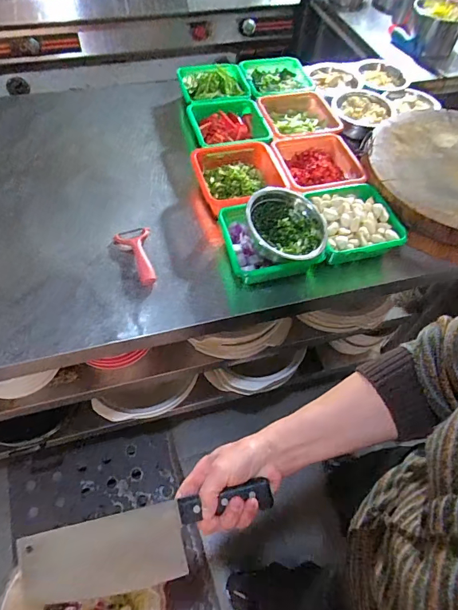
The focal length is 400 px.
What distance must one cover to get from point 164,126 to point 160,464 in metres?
0.988

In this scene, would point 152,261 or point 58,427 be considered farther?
point 58,427

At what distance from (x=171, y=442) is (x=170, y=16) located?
1566 mm

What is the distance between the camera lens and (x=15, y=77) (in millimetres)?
1563

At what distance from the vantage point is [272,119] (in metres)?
1.015

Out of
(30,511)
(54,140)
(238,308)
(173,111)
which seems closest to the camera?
(238,308)

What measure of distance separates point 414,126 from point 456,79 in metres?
0.571

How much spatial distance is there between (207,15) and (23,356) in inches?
64.17

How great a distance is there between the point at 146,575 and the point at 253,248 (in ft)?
1.736

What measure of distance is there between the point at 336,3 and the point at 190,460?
1.739m

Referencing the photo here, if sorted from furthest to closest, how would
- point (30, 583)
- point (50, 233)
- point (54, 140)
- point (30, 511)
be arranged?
point (30, 511)
point (54, 140)
point (50, 233)
point (30, 583)

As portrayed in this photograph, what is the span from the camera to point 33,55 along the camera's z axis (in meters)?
1.491

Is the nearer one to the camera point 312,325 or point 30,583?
point 30,583

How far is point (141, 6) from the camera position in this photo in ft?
4.851

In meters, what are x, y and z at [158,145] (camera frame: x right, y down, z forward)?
(-0.167, -0.381, 0.962)

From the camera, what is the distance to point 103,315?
2.328ft

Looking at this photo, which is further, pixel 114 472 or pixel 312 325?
pixel 114 472

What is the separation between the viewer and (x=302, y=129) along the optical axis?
38.73 inches

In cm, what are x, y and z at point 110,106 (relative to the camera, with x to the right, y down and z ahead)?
(-29.8, -49.9, 101.6)

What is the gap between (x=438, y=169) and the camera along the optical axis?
85.5 cm

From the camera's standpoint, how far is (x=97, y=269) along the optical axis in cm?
76.5

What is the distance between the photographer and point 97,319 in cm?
70.5

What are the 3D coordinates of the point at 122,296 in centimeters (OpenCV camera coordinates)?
(-19.2, -1.5, 73.0)
